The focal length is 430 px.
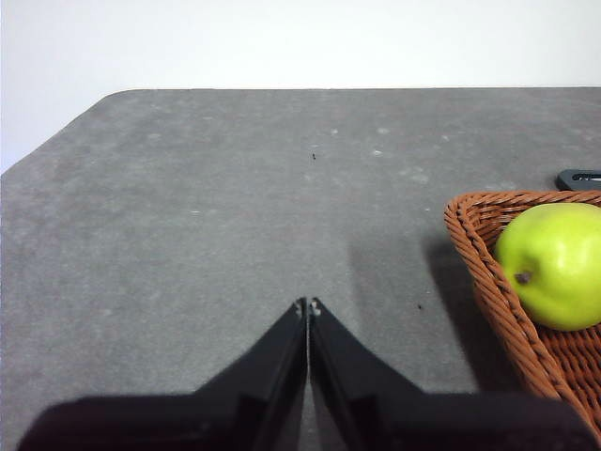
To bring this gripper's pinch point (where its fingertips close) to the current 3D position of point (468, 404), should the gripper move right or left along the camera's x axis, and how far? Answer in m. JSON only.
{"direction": "right", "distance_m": 0.020}

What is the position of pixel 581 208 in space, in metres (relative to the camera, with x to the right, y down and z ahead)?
(0.161, -0.011, 0.252)

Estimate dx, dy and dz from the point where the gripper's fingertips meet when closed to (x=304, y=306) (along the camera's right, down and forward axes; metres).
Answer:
(-0.002, -0.006, 0.003)

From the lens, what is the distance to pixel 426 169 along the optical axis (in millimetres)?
479

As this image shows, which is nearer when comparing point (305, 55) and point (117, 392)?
point (117, 392)

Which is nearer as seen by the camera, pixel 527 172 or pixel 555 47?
pixel 527 172

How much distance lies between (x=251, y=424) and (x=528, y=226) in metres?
0.230

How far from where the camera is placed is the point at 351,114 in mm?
635

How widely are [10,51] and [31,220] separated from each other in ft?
1.544

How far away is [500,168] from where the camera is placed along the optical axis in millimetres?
479

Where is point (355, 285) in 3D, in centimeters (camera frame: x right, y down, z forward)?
(3.6, 4.4, 31.8)

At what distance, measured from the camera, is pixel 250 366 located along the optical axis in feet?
0.290

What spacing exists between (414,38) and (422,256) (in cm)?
49.3

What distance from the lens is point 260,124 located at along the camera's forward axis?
60.0 cm

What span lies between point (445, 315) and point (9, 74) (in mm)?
798

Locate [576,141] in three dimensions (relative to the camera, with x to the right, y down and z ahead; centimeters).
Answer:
(33.8, -10.7, 54.0)

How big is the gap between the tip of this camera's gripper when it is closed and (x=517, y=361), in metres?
0.122

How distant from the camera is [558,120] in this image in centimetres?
59.9

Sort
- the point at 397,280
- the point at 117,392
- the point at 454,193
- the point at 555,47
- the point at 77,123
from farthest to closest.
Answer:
the point at 555,47 > the point at 77,123 > the point at 454,193 > the point at 397,280 > the point at 117,392

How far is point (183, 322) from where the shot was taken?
0.288 m

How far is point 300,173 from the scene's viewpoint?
1.556 ft

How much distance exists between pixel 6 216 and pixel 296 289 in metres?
0.297

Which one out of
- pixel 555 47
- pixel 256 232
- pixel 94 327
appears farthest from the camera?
pixel 555 47

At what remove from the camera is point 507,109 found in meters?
0.643

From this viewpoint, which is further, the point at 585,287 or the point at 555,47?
the point at 555,47

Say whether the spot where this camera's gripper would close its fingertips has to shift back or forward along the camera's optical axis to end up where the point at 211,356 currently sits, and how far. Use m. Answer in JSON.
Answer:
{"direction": "forward", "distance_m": 0.141}

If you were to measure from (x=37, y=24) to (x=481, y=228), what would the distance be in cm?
74.4
